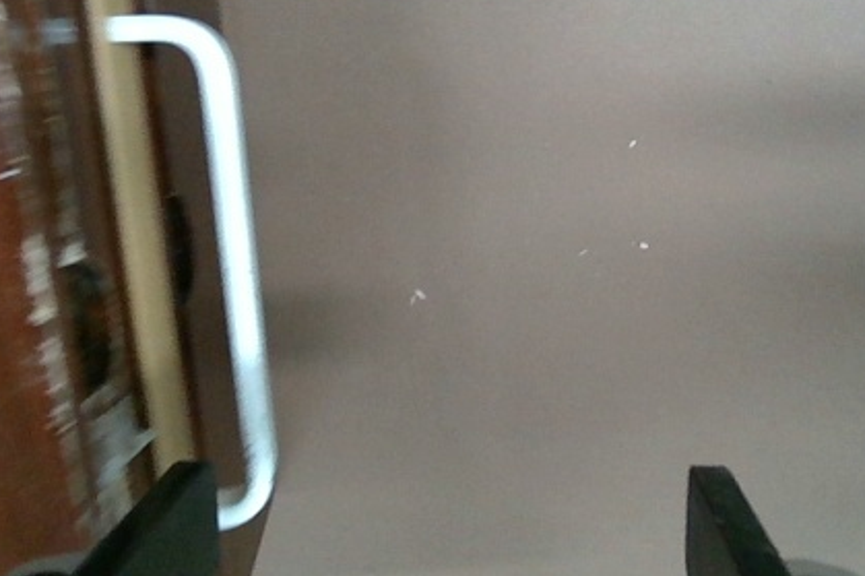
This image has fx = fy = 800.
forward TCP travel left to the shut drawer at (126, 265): 72 mm
